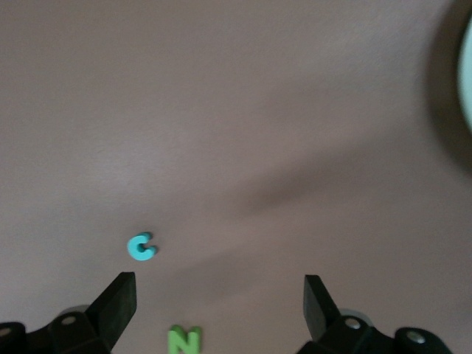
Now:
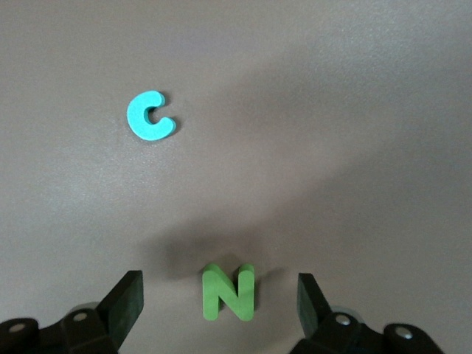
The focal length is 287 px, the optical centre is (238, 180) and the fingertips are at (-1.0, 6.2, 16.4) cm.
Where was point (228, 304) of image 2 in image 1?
[182, 350]
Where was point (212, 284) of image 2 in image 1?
[172, 338]
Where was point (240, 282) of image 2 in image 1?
[189, 338]
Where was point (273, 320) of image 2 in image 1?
out of view
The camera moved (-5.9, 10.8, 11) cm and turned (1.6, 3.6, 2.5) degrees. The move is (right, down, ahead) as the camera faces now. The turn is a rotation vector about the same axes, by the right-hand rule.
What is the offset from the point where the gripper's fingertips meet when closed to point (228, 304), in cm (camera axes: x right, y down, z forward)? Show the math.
Match in image 1: (182, 350)
Lens distortion: small
Without the rotation = (182, 350) rotated by (-1.6, -3.6, -2.5) degrees = (170, 366)
Shift in y = 366 - 304 = 62 px
Pixels from centre = 366 - 180 = 186 px
Depth = (focal length * move down - pixels from centre * move ahead) / shift = (287 * 10.8 - 186 * 11) / 62 = (3099.6 - 2046) / 62 = 1053.6 / 62 = 17.0 cm
Right of the camera = (x - centre x) * depth / focal length = (228 - 238) * 17.0 / 287 = -0.6 cm
Down from the camera = (y - centre y) * depth / focal length = (304 - 180) * 17.0 / 287 = 7.3 cm
Offset = (right, down, depth) - fingertips = (-0.6, 7.3, 17.0) - (-1.0, 6.2, 16.4) = (0.4, 1.1, 0.6) cm
Is that point where the fingertips would close? maybe
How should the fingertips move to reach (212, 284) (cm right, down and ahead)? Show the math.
Match in image 1: (172, 338)
Lens distortion: small
Without the rotation = (172, 338) rotated by (-1.6, -3.6, -2.5) degrees = (159, 355)
Shift in y = 355 - 284 = 71 px
Pixels from centre = 355 - 180 = 175 px
Depth = (focal length * move down - pixels from centre * move ahead) / shift = (287 * 10.8 - 175 * 11) / 71 = (3099.6 - 1925) / 71 = 1174.6 / 71 = 16.5 cm
Right of the camera = (x - centre x) * depth / focal length = (212 - 238) * 16.5 / 287 = -1.5 cm
Down from the camera = (y - centre y) * depth / focal length = (284 - 180) * 16.5 / 287 = 6.0 cm
Offset = (right, down, depth) - fingertips = (-1.5, 6.0, 16.5) - (-1.0, 6.2, 16.4) = (-0.5, -0.2, 0.1) cm
Is that point where the fingertips would close? yes
